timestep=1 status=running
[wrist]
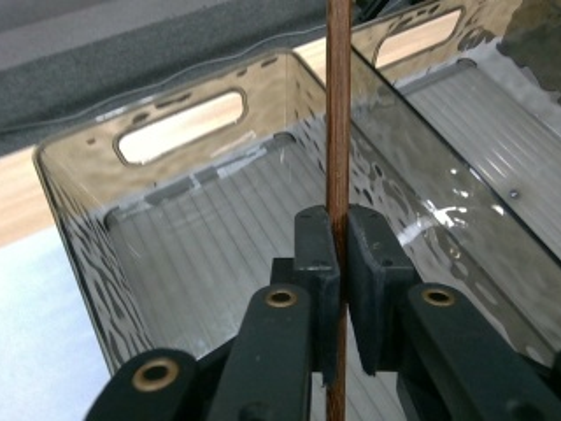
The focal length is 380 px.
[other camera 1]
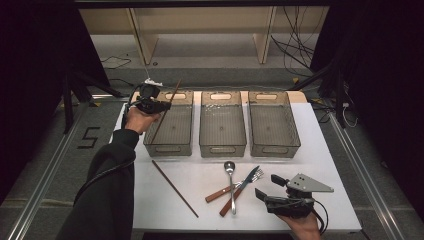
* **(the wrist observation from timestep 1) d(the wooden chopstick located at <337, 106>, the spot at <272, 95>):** 18 cm
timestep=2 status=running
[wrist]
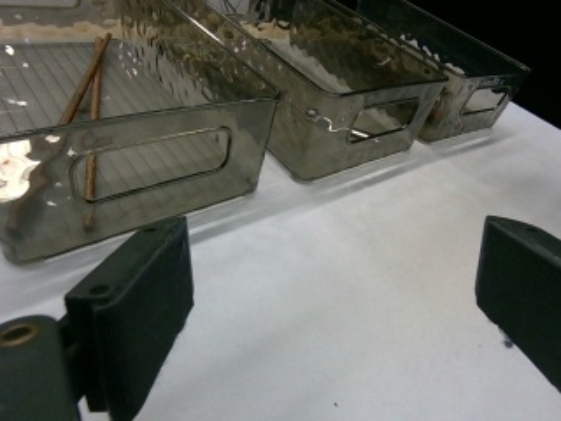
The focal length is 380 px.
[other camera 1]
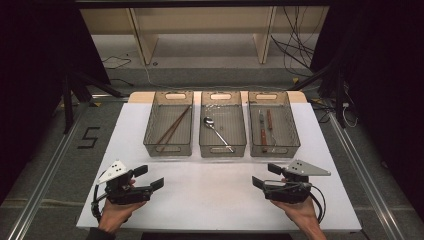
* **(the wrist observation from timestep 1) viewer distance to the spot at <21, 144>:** 115 cm
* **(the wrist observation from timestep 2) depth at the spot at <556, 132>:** 52 cm
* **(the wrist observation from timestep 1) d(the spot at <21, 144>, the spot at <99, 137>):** 114 cm
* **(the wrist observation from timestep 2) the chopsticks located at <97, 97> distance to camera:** 30 cm
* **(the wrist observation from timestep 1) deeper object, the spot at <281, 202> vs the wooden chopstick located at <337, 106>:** The spot at <281, 202>
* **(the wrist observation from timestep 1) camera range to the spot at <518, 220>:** 17 cm
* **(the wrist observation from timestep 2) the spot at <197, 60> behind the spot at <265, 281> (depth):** 7 cm
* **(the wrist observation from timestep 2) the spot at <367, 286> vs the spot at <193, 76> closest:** The spot at <367, 286>
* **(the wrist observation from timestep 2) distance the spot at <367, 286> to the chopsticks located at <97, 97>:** 25 cm
